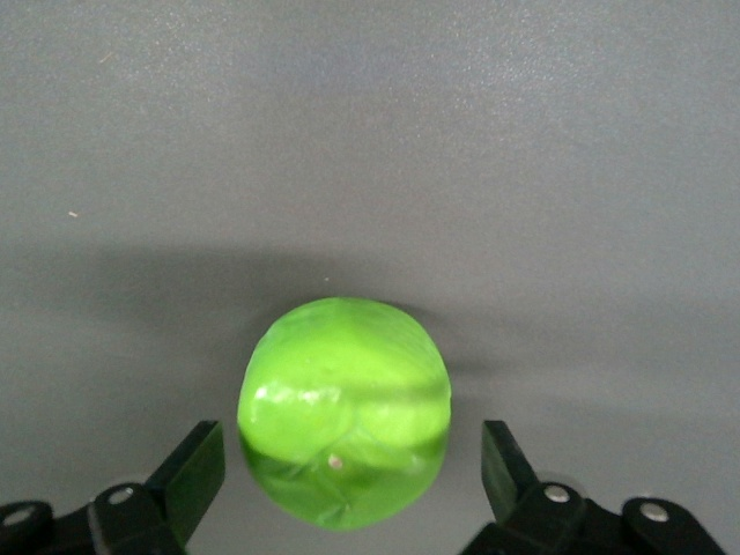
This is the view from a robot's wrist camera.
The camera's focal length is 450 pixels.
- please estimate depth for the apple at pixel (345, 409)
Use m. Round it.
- 0.14 m
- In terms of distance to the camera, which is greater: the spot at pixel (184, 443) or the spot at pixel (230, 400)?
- the spot at pixel (230, 400)
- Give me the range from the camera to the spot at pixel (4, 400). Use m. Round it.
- 0.20 m
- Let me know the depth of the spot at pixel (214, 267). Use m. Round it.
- 0.19 m
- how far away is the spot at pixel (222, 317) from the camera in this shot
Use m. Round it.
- 0.20 m
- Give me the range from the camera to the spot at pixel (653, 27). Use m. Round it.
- 0.17 m
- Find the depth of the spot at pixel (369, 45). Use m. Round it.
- 0.17 m
